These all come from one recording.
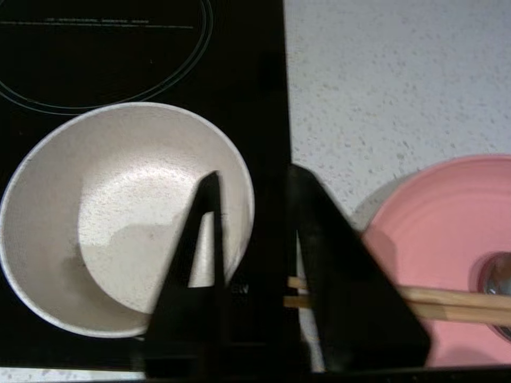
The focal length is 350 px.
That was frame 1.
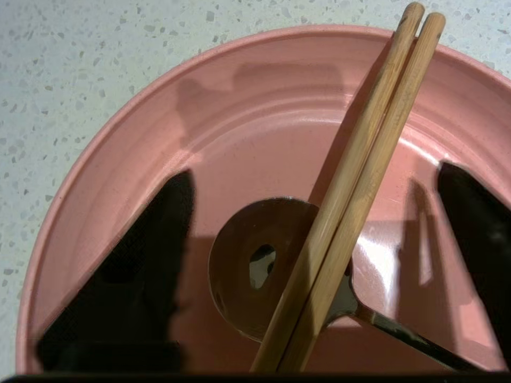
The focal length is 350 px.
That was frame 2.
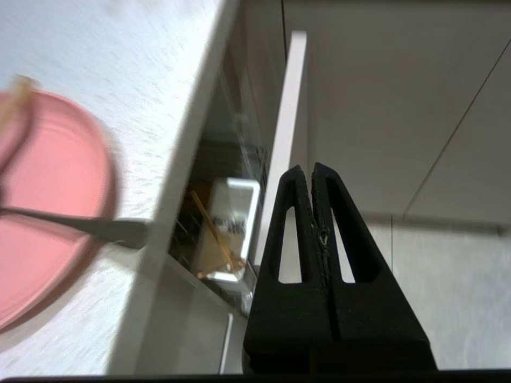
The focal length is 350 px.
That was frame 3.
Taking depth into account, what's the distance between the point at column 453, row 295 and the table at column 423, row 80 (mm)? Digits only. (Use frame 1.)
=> 180
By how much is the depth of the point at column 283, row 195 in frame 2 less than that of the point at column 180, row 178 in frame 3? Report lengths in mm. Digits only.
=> 167
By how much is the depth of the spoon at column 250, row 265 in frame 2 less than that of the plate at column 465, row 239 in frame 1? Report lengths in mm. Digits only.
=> 98
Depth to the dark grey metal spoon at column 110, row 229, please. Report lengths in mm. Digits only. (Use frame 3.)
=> 246
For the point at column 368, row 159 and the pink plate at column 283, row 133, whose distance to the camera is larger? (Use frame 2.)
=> pink plate at column 283, row 133
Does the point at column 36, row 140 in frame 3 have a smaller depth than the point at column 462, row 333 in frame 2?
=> No
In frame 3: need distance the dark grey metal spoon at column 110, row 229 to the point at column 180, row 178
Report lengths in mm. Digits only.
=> 78
